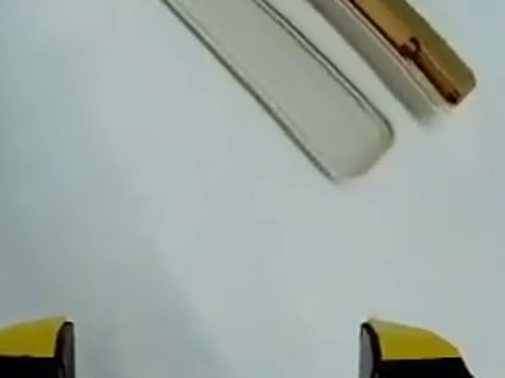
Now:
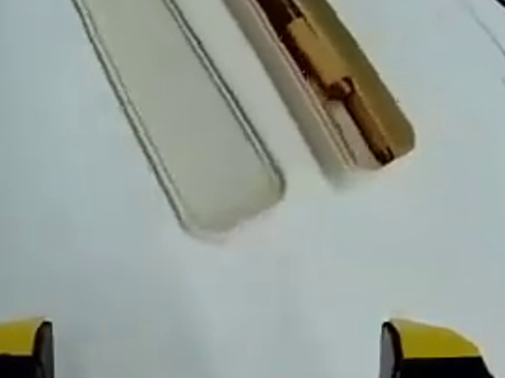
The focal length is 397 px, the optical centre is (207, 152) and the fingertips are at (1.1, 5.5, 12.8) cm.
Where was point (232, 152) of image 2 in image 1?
[347, 113]
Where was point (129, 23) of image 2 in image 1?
[224, 14]
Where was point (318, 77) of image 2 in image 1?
[392, 41]
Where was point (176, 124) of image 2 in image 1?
[296, 96]
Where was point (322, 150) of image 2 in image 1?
[412, 100]
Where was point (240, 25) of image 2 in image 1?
[314, 5]
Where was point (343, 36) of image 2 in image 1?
[401, 5]
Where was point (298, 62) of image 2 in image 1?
[377, 31]
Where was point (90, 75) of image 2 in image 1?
[203, 63]
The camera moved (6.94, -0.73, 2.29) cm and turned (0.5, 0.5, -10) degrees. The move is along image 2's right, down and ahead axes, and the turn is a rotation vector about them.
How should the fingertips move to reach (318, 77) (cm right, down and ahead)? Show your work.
In image 1: (392, 41)
Lens distortion: too large to triangulate
Estimated depth ≈ 21.4 cm
Right of the camera ≈ 6.3 cm
Down from the camera ≈ -4.2 cm
From the fingertips = (right, down, depth) - fingertips = (6.3, -4.2, 21.4) - (1.1, 5.5, 12.8) = (5.2, -9.7, 8.6) cm
If I closed now, would that point be between the fingertips? no
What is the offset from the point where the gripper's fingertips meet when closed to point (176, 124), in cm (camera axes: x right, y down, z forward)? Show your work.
In image 1: (296, 96)
Lens distortion: small
Without the rotation = (296, 96) rotated by (-0.5, -0.5, 10) degrees = (300, 116)
Parallax in x = 300 - 176 = 124 px
Pixels from centre = 300 - 207 = 93 px
Depth = (focal length · move right - pixels from centre · move ahead) / parallax = (397 · 6.94 - 93 · 2.29) / 124 = (2755.18 - 212.97) / 124 = 2542.21 / 124 = 20.5 cm
Right of the camera = (x - centre x) · depth / focal length = (176 - 207) · 20.5 / 397 = -1.6 cm
Down from the camera = (y - centre y) · depth / focal length = (124 - 152) · 20.5 / 397 = -1.4 cm
From the fingertips = (right, down, depth) - fingertips = (-1.6, -1.4, 20.5) - (1.1, 5.5, 12.8) = (-2.7, -6.9, 7.7) cm
If I closed now, would that point be between the fingertips? no
